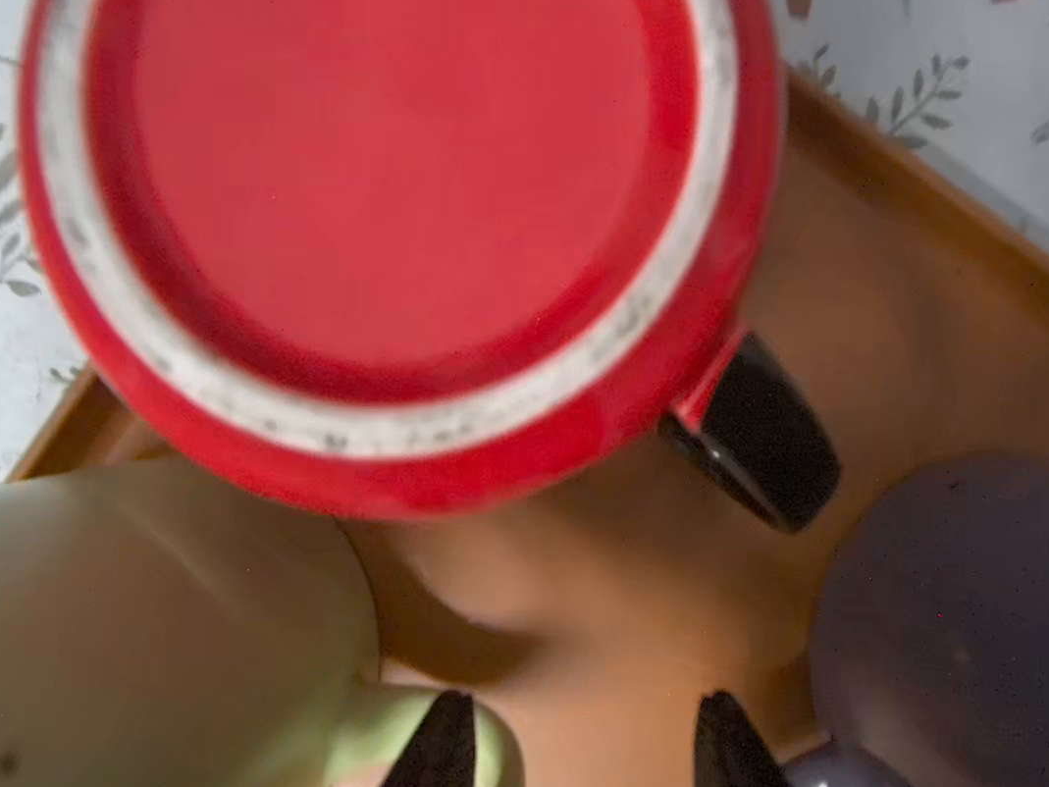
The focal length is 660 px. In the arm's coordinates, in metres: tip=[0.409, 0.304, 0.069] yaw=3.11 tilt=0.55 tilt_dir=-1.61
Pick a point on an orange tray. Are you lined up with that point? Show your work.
Orange tray: at (611, 597)
Where the gripper would land: (580, 614)
Gap right in the picture ≈ 0.007 m
Gap up in the picture ≈ 0.003 m
Picture right, in the arm's axes = (cos(yaw), sin(yaw)) = (cos(3.11), sin(3.11)) = (-1.000, 0.032)
Picture up, in the arm's axes = (-sin(yaw), cos(yaw)) = (-0.032, -1.000)
Move = gap right · picture right + gap up · picture up = 0.007 · (-1.000, 0.032) + 0.003 · (-0.032, -1.000) = (-0.007, -0.003) m
New position = tip + move = (0.409, 0.304) + (-0.007, -0.003) = (0.402, 0.301) m
Length of the move = √((-0.007)² + (-0.003)²) = 0.008 m
Lined up (within 0.02 m)? 0.008 < 0.02, so yes
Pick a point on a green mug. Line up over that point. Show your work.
Green mug: at (3, 727)
Where the gripper would land: (580, 614)
Gap right in the picture ≈ -0.059 m
Gap up in the picture ≈ 0.012 m (measured in the arm's xy plane; from this camera angle, the point appears below the landing spot)
Picture right, in the arm's axes = (cos(yaw), sin(yaw)) = (cos(3.11), sin(3.11)) = (-1.000, 0.032)
Picture up, in the arm's axes = (-sin(yaw), cos(yaw)) = (-0.032, -1.000)
Move = gap right · picture right + gap up · picture up = -0.059 · (-1.000, 0.032) + 0.012 · (-0.032, -1.000) = (0.059, -0.014) m
New position = tip + move = (0.409, 0.304) + (0.059, -0.014) = (0.468, 0.290) m
Length of the move = √(0.059² + (-0.014)²) = 0.061 m
Already lined up (within 0.02 m)? 0.061 ≥ 0.02, so no
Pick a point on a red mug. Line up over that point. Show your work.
Red mug: at (401, 85)
Where the gripper would land: (580, 614)
Gap right in the picture ≈ -0.018 m
Gap up in the picture ≈ 0.073 m
Picture right, in the arm's axes = (cos(yaw), sin(yaw)) = (cos(3.11), sin(3.11)) = (-1.000, 0.032)
Picture up, in the arm's axes = (-sin(yaw), cos(yaw)) = (-0.032, -1.000)
Move = gap right · picture right + gap up · picture up = -0.018 · (-1.000, 0.032) + 0.073 · (-0.032, -1.000) = (0.016, -0.074) m
New position = tip + move = (0.409, 0.304) + (0.016, -0.074) = (0.425, 0.230) m
Length of the move = √(0.016² + (-0.074)²) = 0.076 m
Already lined up (within 0.02 m)? 0.076 ≥ 0.02, so no
